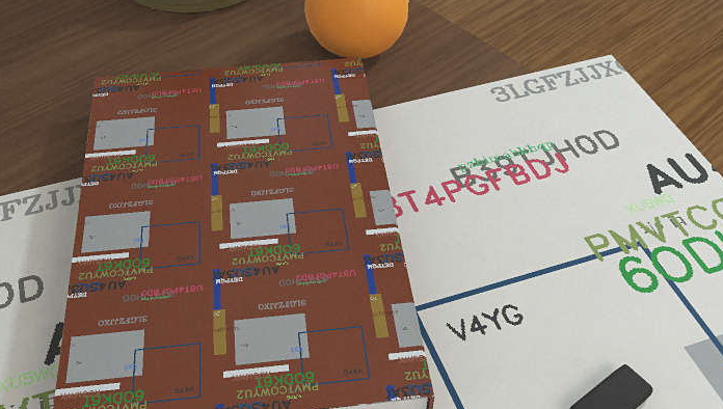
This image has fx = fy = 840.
Input: Where along the depth axis is the spot at (x=126, y=94), counting from the camera? [centimeters]
Output: It's about 50.9 centimetres away.
Input: distance from camera to the USB stick @ (x=605, y=407)? [centimeters]
Output: I'd say 38.7 centimetres.
Input: What depth would a depth sensor at the camera report for the spot at (x=652, y=26)? [centimeters]
Output: It's about 162.8 centimetres away.
Input: Who's farther from the camera here, the spot at (x=270, y=169) or the spot at (x=335, y=344)?
Output: That's the spot at (x=270, y=169).
